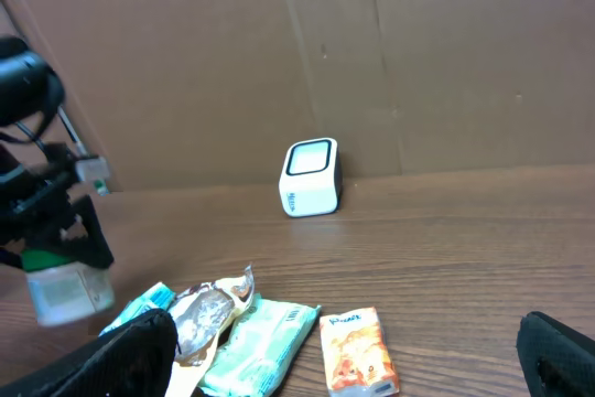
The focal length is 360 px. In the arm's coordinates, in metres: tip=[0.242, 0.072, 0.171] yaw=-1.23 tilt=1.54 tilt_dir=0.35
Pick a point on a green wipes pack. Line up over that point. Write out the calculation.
Green wipes pack: pixel (246, 373)
Where the gripper would land: below the picture
Offset right in the picture ≈ -0.115 m
Offset up in the picture ≈ 0.119 m
Picture right, in the arm's axes = (cos(yaw), sin(yaw)) = (cos(-1.23), sin(-1.23)) = (0.334, -0.942)
Picture up, in the arm's axes = (-sin(yaw), cos(yaw)) = (0.942, 0.334)
Move = offset right · picture right + offset up · picture up = -0.115 · (0.334, -0.942) + 0.119 · (0.942, 0.334) = (0.074, 0.148) m
Goal = tip + move = (0.242, 0.072) + (0.074, 0.148) = (0.316, 0.220) m
Length of the move = √(0.074² + 0.148²) = 0.165 m
Lined up to begin with (within 0.02 m)? 0.165 ≥ 0.02, so no
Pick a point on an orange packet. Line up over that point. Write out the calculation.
Orange packet: pixel (360, 374)
Where the gripper would land: below the picture
Offset right in the picture ≈ -0.024 m
Offset up in the picture ≈ 0.107 m
Picture right, in the arm's axes = (cos(yaw), sin(yaw)) = (cos(-1.23), sin(-1.23)) = (0.334, -0.942)
Picture up, in the arm's axes = (-sin(yaw), cos(yaw)) = (0.942, 0.334)
Move = offset right · picture right + offset up · picture up = -0.024 · (0.334, -0.942) + 0.107 · (0.942, 0.334) = (0.093, 0.058) m
Goal = tip + move = (0.242, 0.072) + (0.093, 0.058) = (0.335, 0.130) m
Length of the move = √(0.093² + 0.058²) = 0.110 m
Lined up to begin with (within 0.02 m)? 0.110 ≥ 0.02, so no
